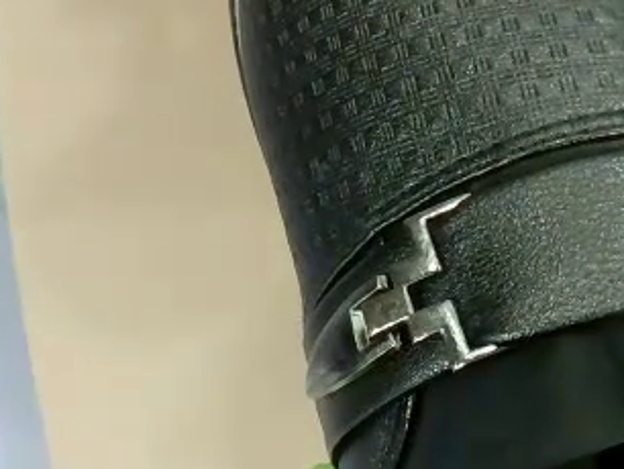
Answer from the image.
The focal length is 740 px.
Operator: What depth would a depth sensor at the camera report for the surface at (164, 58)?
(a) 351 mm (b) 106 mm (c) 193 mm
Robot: (a) 351 mm
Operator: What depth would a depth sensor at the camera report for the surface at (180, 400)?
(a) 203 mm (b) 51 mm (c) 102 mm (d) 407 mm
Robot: (d) 407 mm
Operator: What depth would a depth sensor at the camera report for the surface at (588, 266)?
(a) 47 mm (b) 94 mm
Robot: (b) 94 mm
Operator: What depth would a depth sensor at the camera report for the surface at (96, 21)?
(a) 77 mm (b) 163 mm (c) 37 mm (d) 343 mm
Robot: (d) 343 mm
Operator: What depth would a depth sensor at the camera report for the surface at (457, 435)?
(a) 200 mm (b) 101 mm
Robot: (b) 101 mm
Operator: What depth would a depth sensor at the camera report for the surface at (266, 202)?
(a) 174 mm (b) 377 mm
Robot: (b) 377 mm
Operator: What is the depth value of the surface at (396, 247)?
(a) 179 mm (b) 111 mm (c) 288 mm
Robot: (b) 111 mm
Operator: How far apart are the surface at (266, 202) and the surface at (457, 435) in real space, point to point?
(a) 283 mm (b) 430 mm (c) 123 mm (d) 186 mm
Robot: (a) 283 mm
